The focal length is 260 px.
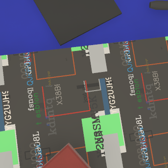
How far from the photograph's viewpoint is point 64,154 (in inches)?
7.94

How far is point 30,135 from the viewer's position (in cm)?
23.9

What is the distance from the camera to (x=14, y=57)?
252mm

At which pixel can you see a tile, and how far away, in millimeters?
(72, 3), 287 millimeters

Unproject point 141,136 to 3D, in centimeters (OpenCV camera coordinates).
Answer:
(5.4, 5.0, 24.2)

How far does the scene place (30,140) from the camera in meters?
0.239

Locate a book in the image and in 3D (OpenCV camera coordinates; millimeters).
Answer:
[75, 105], at (-8, 20, 246)

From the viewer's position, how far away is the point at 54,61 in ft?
0.828

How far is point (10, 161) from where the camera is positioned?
235 millimetres

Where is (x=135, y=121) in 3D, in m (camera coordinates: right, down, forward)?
(0.050, 0.036, 0.245)

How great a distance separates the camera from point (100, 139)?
0.789ft

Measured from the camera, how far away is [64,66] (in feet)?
0.826
